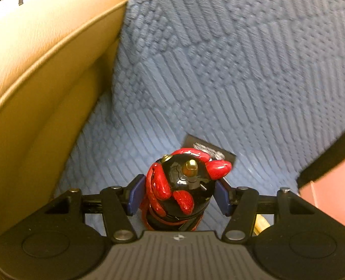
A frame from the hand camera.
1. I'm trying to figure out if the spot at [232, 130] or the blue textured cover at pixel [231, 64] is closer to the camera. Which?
the blue textured cover at pixel [231, 64]
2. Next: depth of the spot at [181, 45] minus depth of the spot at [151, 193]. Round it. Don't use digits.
six centimetres
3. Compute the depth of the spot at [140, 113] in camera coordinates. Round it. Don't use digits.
twenty-five centimetres
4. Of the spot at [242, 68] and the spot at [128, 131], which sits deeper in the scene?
the spot at [128, 131]
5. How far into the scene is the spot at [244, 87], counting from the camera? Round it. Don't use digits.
twenty-two centimetres
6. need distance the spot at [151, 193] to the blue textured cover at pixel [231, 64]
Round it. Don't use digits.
sixteen centimetres
